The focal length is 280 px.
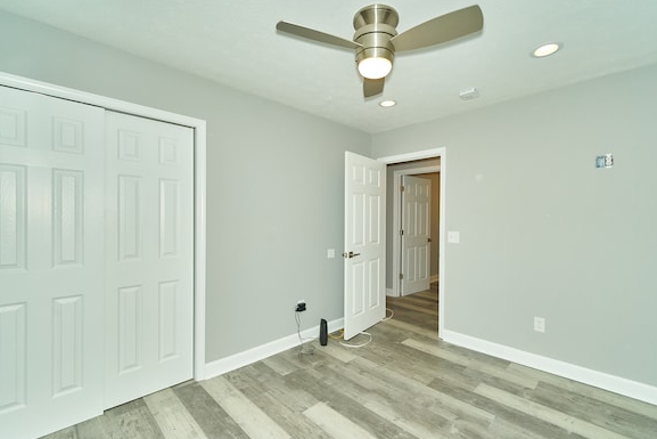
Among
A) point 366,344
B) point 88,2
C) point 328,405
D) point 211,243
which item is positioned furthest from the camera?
point 366,344

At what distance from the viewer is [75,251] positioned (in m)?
1.97

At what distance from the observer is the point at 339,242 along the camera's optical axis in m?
3.61

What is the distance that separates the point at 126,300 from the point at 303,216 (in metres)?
1.71

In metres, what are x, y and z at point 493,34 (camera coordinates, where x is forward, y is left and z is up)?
(1.75, -1.04, 1.16)

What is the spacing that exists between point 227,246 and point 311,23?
186cm

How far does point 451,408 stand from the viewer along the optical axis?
6.70 feet

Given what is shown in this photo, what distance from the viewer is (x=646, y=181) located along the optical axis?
2087mm

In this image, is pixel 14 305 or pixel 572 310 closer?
pixel 14 305

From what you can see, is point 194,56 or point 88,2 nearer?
point 88,2

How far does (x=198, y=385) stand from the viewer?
93.8 inches

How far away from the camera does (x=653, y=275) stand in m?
2.06

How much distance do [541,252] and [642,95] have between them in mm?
1421

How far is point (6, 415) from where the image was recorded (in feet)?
5.75

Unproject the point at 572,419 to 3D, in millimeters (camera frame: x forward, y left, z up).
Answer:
(1910, -1703, -1391)

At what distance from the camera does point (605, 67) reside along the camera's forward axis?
6.97 feet

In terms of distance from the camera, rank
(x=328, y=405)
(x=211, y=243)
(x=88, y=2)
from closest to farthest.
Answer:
1. (x=88, y=2)
2. (x=328, y=405)
3. (x=211, y=243)

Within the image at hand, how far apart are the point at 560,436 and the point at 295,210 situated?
2.74m

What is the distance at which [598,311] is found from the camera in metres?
2.28

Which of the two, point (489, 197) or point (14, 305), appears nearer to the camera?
point (14, 305)

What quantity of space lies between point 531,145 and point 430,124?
3.57 feet

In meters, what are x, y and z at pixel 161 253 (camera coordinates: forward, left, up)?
(2.31, 1.32, -0.27)

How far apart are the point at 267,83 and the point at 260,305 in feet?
6.72
